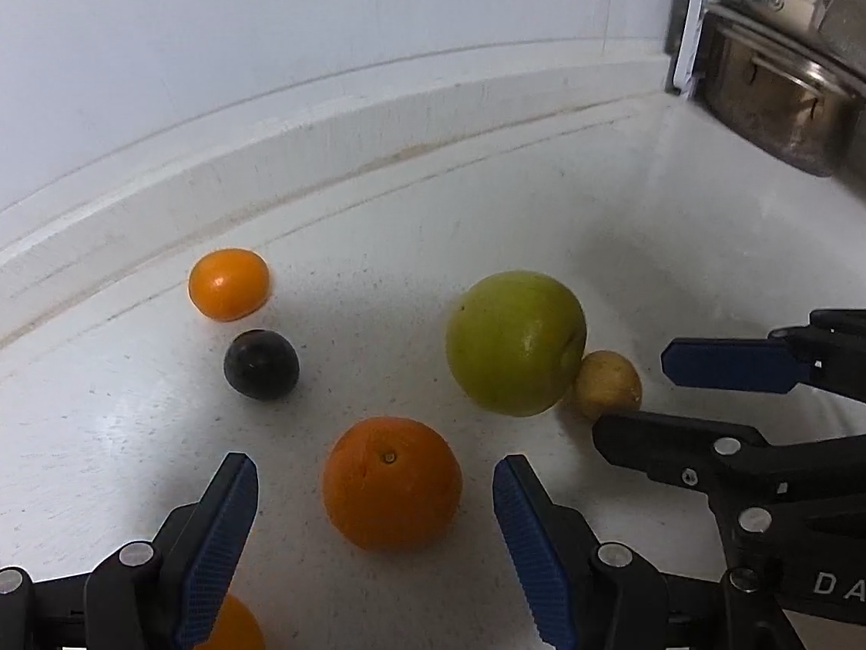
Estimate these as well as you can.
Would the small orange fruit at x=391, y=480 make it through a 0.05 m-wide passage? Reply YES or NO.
YES
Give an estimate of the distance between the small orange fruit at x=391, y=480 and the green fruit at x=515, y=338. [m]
0.056
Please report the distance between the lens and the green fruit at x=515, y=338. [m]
0.137
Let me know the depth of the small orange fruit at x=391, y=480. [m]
0.118
